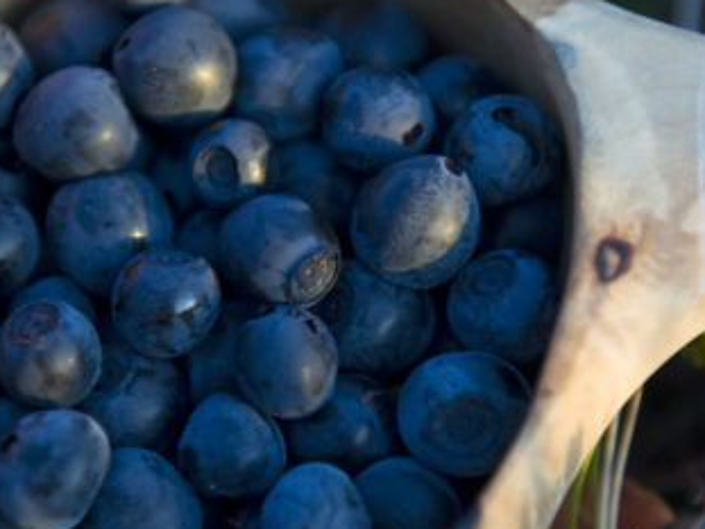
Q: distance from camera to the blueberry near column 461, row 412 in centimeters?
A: 17.4 centimetres
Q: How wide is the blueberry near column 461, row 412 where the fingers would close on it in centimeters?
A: 1.0 centimetres
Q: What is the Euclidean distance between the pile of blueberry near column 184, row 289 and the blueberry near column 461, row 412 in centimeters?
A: 2.4 centimetres
